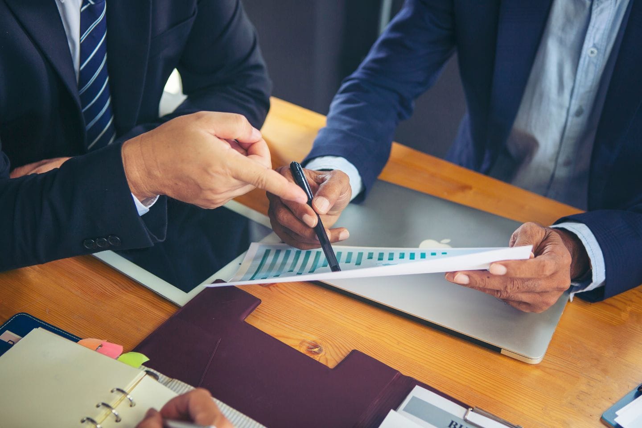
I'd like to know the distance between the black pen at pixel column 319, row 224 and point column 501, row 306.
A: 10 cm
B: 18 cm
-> B
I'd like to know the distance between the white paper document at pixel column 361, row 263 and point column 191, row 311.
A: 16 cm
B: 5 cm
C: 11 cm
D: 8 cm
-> A
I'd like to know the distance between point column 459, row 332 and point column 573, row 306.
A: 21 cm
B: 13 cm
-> B
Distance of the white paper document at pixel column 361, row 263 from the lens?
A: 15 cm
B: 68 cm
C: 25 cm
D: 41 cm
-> B
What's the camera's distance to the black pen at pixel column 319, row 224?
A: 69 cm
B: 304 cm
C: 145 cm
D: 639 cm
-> A
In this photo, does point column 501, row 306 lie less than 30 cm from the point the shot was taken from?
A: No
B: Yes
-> A
